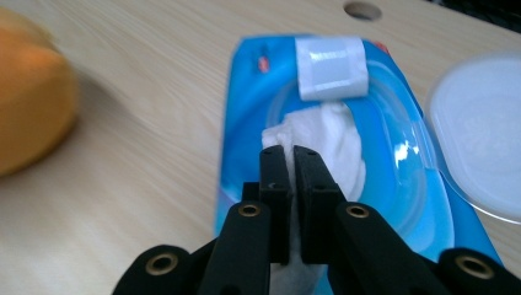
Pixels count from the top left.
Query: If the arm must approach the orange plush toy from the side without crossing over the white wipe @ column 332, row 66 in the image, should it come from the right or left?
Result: left
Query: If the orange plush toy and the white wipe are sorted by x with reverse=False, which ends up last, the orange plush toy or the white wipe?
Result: the white wipe
